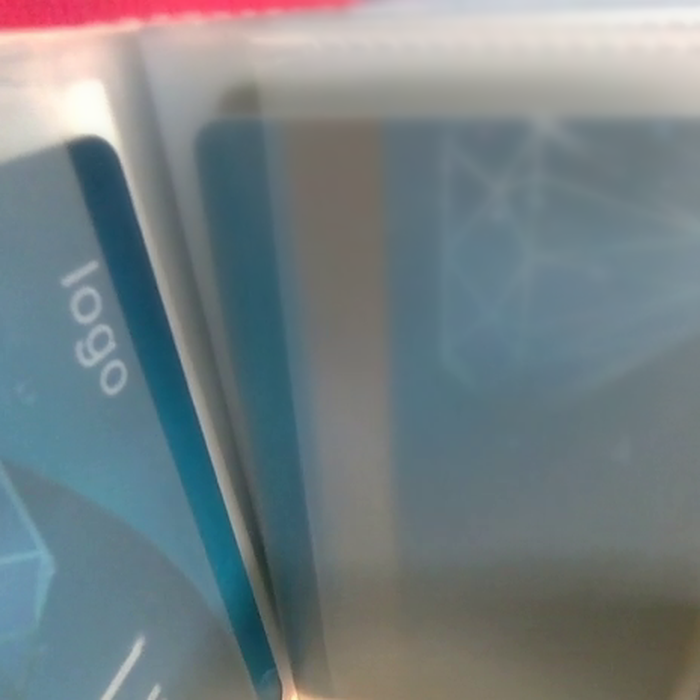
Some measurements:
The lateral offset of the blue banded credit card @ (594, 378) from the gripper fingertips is 1.9 centimeters to the right.
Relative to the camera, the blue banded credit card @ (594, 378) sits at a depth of 5.8 centimeters.
